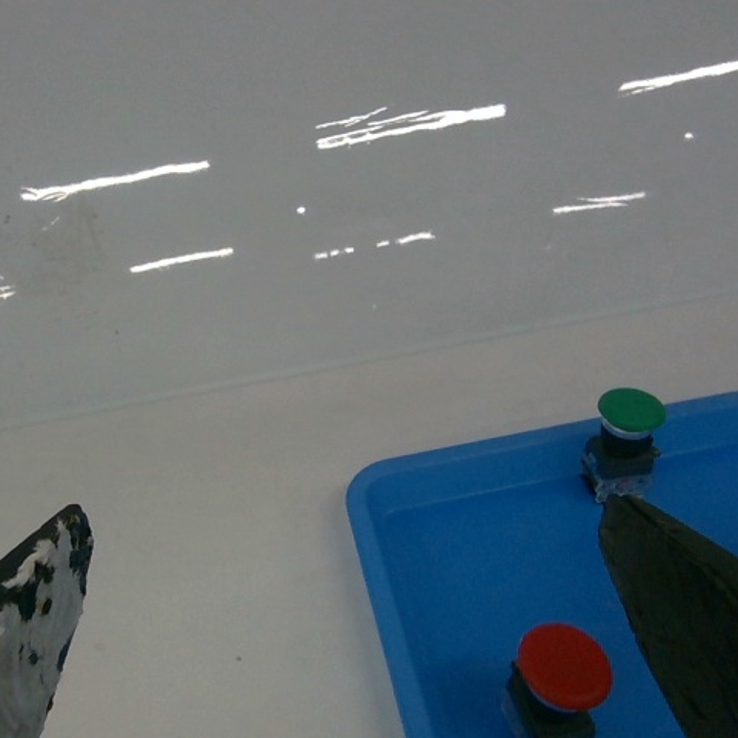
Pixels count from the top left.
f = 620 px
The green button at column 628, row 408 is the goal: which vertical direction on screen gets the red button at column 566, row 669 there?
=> Up
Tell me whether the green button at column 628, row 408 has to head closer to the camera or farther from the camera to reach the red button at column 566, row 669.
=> Closer
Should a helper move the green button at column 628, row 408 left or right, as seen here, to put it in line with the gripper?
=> Left
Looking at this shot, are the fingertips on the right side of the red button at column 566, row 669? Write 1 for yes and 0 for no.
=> 0
